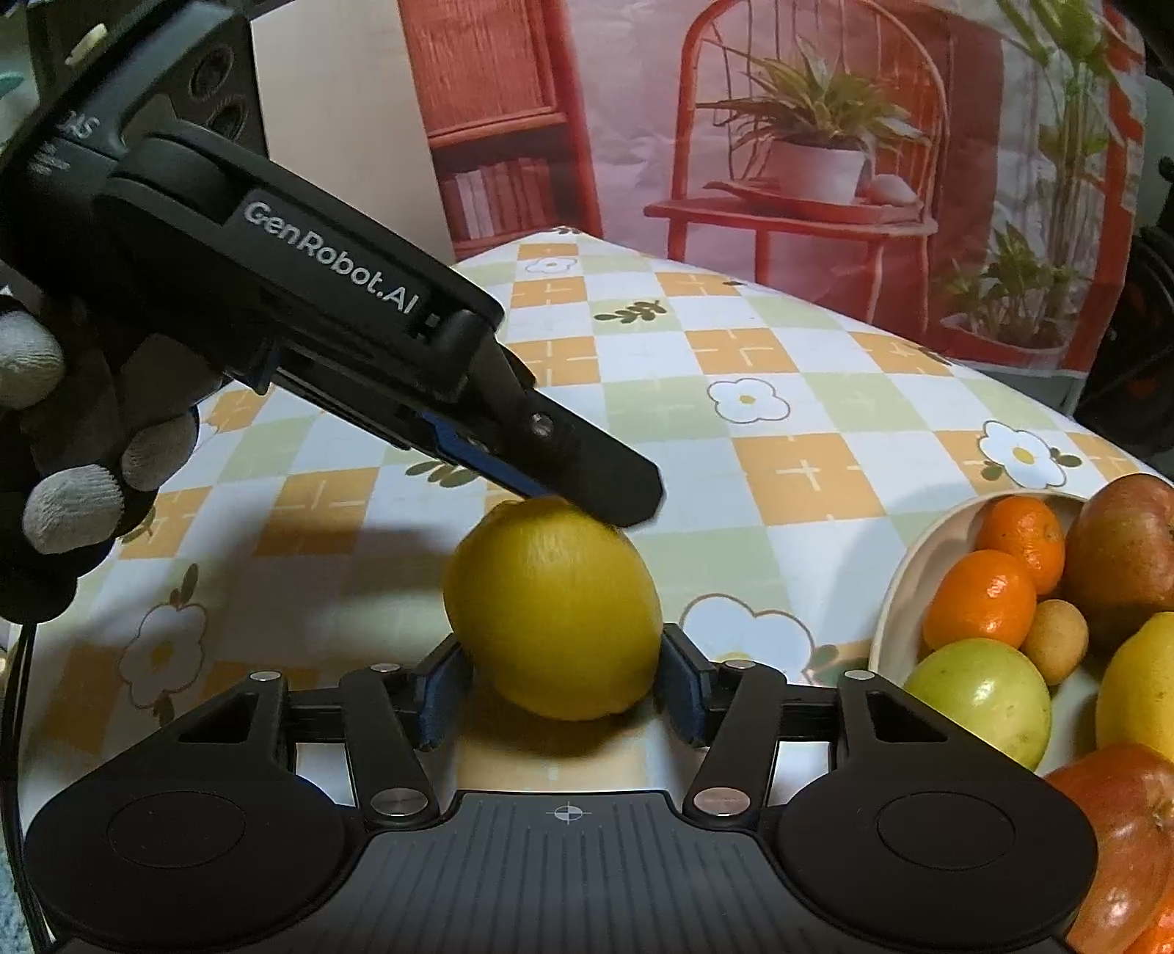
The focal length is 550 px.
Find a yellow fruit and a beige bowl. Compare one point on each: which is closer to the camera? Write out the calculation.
Yellow fruit: at (552, 604), depth ≈ 11.0 cm
Beige bowl: at (947, 541), depth ≈ 15.2 cm
Depths: 11.0 < 15.2
Closer to the camera: yellow fruit
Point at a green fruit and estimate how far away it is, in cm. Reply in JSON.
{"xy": [980, 684], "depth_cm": 9.6}
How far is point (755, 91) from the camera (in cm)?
51.2
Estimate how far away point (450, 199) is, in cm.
64.4
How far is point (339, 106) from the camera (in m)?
0.75
